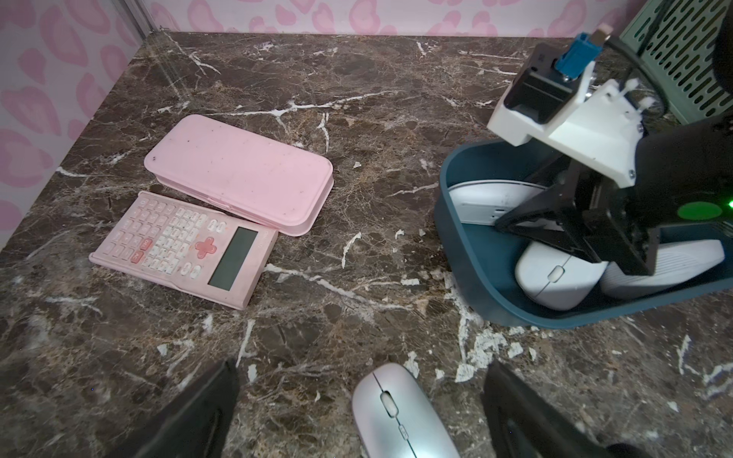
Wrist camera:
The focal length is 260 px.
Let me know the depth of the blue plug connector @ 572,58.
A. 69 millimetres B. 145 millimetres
B.
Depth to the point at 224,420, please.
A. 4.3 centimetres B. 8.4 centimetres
B.
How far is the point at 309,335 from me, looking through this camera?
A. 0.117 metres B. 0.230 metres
B.
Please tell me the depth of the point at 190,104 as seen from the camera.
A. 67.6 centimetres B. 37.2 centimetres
B.
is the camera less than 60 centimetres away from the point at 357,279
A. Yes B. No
A.
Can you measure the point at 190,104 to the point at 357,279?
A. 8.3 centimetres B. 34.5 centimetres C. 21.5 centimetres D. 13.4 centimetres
B.
